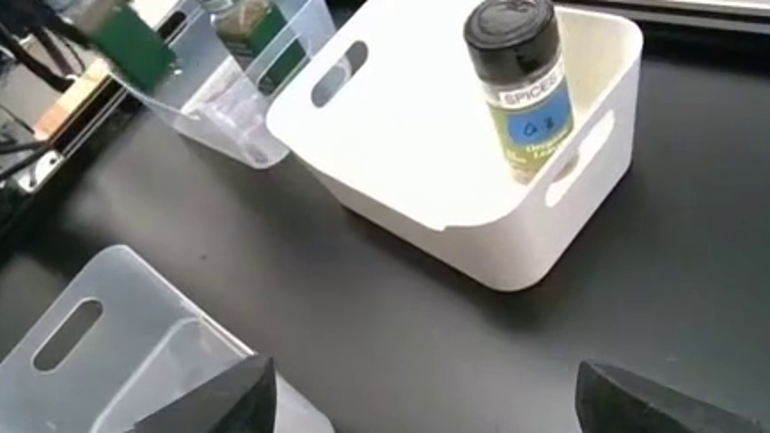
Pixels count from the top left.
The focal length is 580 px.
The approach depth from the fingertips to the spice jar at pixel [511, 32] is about 0.202 m.
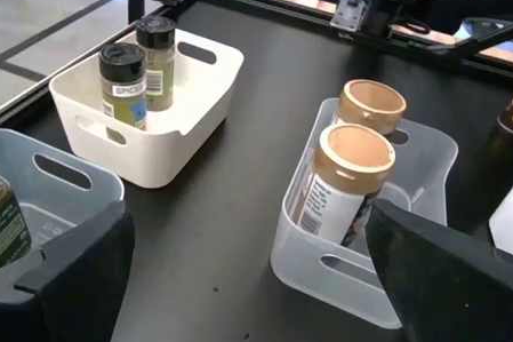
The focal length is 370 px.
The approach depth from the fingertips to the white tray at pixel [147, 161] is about 0.236 m.
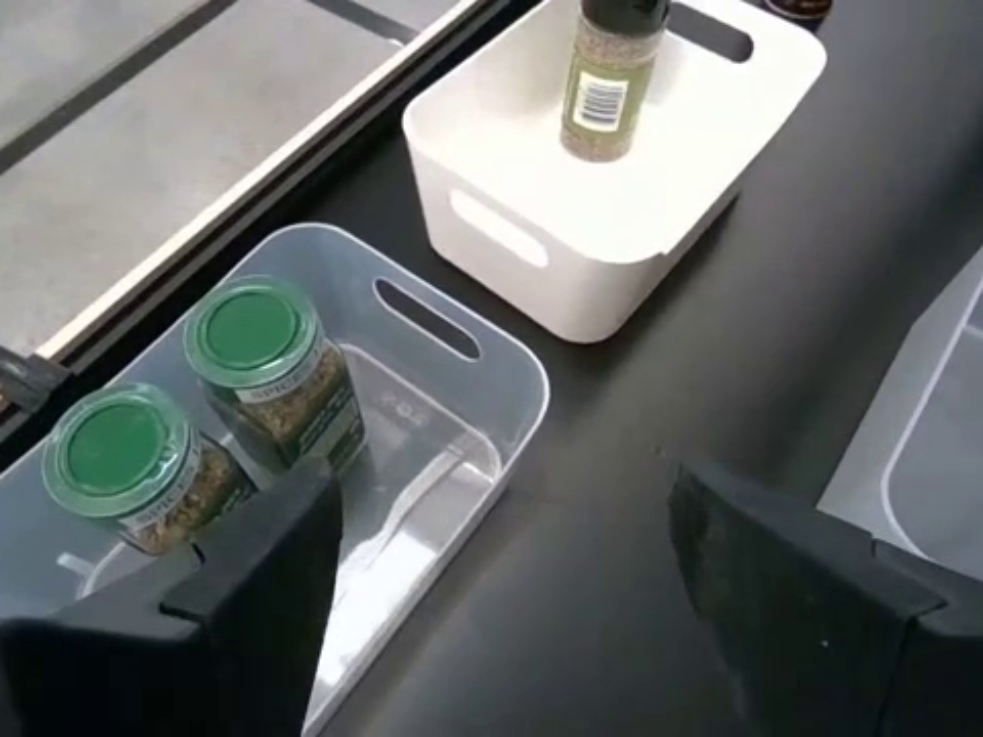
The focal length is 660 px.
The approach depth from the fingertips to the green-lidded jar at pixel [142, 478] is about 0.080 m.
